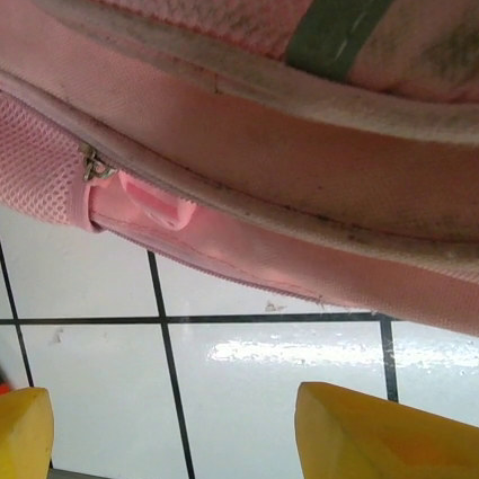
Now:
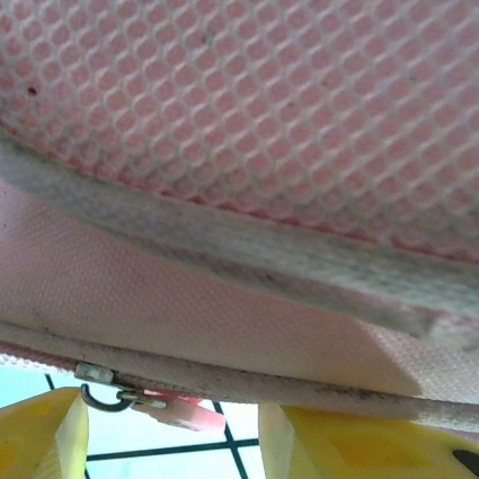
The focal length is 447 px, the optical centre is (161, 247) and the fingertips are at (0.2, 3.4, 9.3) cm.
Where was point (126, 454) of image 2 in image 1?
[61, 321]
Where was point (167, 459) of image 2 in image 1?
[99, 329]
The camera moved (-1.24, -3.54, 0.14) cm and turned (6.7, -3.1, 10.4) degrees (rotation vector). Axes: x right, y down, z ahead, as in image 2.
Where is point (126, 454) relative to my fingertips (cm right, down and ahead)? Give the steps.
Match in image 1: (61, 321)
Lens distortion: small
With the camera's turn undone = (61, 321) rotated by (-6.7, 3.1, -10.4) degrees = (104, 390)
Disparity in y = 390 − 454 = -64 px
Pixels from centre = 390 − 247 = 143 px
Depth = (focal length × move down − pixels from centre × move ahead) ÷ disparity = (447 × (-3.54) − 143 × 0.14) ÷ (-64) = (-1582.38 − 20.02) ÷ (-64) = -1602.4 ÷ (-64) = 25.0 cm
Right of the camera = (x − centre x) × depth ÷ focal length = (126 − 161) × 25.0 ÷ 447 = -2.0 cm
Down from the camera = (y − centre y) × depth ÷ focal length = (454 − 247) × 25.0 ÷ 447 = 11.6 cm
From the fingertips = (right, down, depth) − fingertips = (-2.0, 11.6, 25.0) − (0.2, 3.4, 9.3) = (-2.2, 8.2, 15.7) cm
Would the fingertips close on that exact spot? no
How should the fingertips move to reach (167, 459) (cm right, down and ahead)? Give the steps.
Match in image 1: (99, 329)
Lens distortion: small
With the camera's turn undone = (99, 329) rotated by (-6.7, 3.1, -10.4) degrees = (143, 392)
Disparity in y = 392 − 459 = -67 px
Pixels from centre = 392 − 247 = 145 px
Depth = (focal length × move down − pixels from centre × move ahead) ÷ disparity = (447 × (-3.54) − 145 × 0.14) ÷ (-67) = (-1582.38 − 20.3) ÷ (-67) = -1602.68 ÷ (-67) = 23.9 cm
Right of the camera = (x − centre x) × depth ÷ focal length = (167 − 161) × 23.9 ÷ 447 = 0.3 cm
Down from the camera = (y − centre y) × depth ÷ focal length = (459 − 247) × 23.9 ÷ 447 = 11.3 cm
From the fingertips = (right, down, depth) − fingertips = (0.3, 11.3, 23.9) − (0.2, 3.4, 9.3) = (0.1, 7.9, 14.6) cm
Would the fingertips close on that exact spot? no
